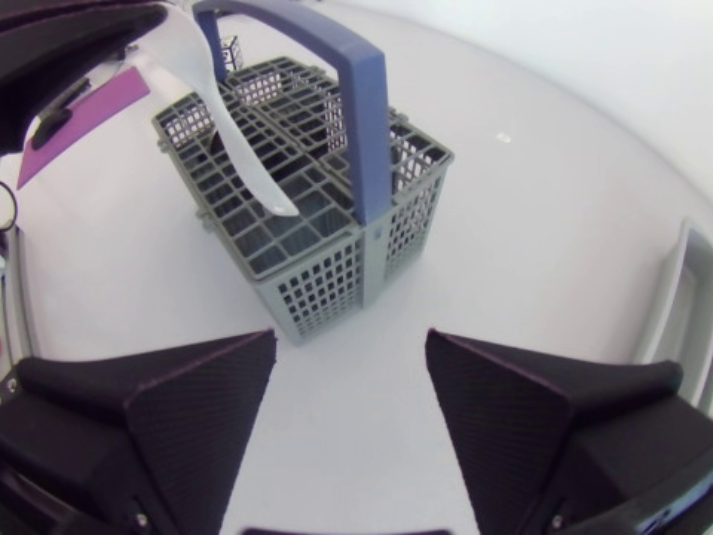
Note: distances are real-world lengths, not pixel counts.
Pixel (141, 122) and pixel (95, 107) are 22 centimeters apart.
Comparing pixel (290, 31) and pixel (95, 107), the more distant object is pixel (95, 107).
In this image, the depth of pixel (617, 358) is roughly 24 centimeters.
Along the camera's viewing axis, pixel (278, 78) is 27 centimeters out.
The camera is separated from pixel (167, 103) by 47 centimeters.
